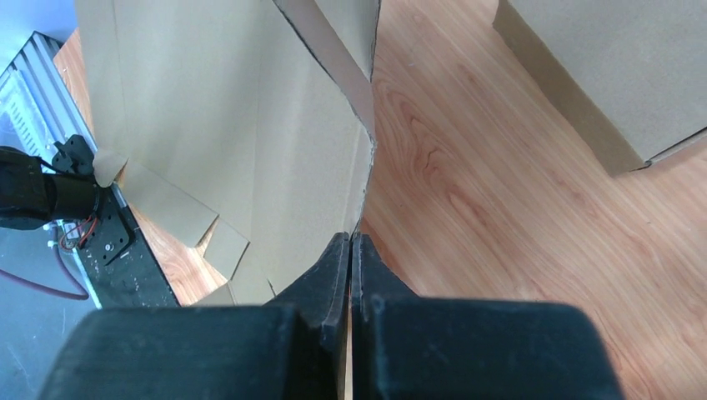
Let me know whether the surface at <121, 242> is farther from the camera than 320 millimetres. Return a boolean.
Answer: true
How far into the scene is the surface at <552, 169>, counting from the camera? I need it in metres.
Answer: around 0.32 metres
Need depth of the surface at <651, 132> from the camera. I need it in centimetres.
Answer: around 26 centimetres
